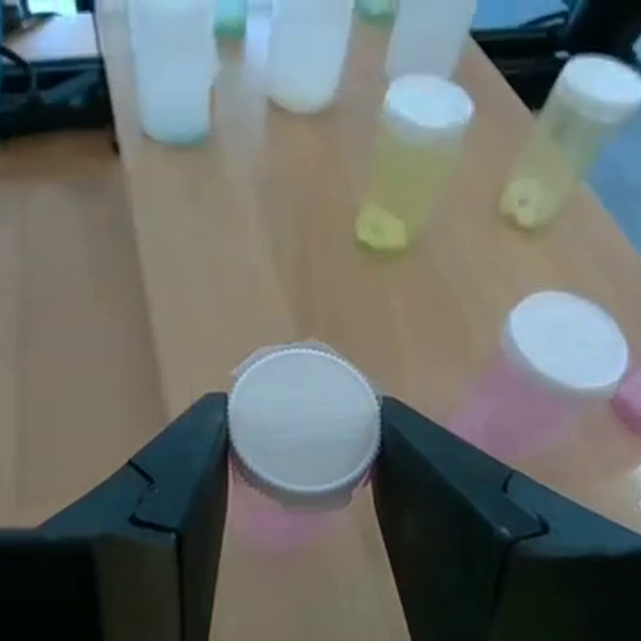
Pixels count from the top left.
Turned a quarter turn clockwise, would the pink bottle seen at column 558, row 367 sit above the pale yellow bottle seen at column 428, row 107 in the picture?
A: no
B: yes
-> A
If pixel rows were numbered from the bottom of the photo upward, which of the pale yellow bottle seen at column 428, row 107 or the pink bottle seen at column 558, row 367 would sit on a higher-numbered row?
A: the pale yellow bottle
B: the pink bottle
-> A
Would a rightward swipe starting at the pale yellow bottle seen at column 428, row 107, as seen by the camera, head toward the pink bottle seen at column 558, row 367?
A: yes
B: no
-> A
